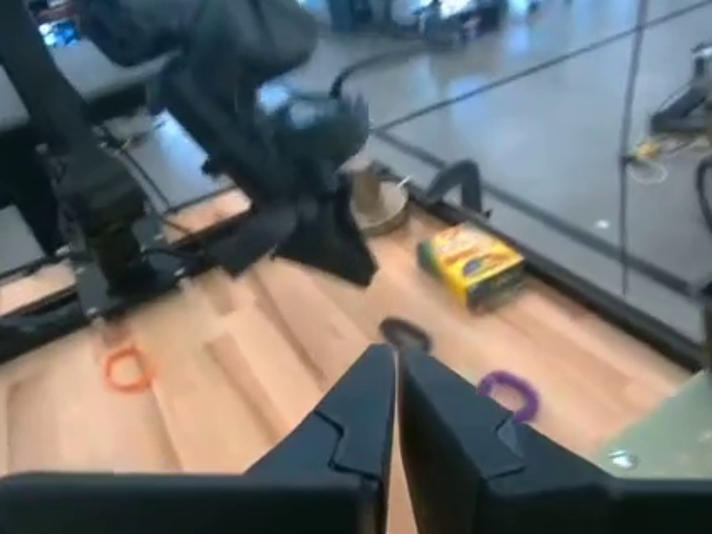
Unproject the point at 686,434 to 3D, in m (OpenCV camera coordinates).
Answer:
(0.144, 0.073, 0.236)

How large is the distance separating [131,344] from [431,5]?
438.4cm

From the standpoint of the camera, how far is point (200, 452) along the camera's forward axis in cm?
46.1

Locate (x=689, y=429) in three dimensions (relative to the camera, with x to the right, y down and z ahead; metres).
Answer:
(0.146, 0.071, 0.237)

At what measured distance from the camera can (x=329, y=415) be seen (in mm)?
73

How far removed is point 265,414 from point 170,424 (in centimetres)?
9.0

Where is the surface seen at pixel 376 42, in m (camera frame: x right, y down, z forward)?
(0.161, -1.825, 4.415)

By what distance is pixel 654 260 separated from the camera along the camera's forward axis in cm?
181.0

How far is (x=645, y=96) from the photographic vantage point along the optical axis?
9.377 ft

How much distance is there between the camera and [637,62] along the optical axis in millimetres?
3219

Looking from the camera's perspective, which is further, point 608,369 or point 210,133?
point 608,369

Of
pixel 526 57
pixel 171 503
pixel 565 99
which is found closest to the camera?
pixel 171 503

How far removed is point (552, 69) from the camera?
133.86 inches

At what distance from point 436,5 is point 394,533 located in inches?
179.10

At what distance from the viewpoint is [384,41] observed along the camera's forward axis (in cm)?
442.7

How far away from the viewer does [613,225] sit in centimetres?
200.4

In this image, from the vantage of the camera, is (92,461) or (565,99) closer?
(92,461)

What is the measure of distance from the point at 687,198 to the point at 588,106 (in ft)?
3.332

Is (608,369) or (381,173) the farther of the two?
(381,173)

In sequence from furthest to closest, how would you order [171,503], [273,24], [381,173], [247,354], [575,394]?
[381,173] > [247,354] > [575,394] > [273,24] > [171,503]

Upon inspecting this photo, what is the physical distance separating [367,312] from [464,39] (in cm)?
420.3

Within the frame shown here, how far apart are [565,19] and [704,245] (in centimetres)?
304.0

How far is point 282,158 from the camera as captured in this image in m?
0.381
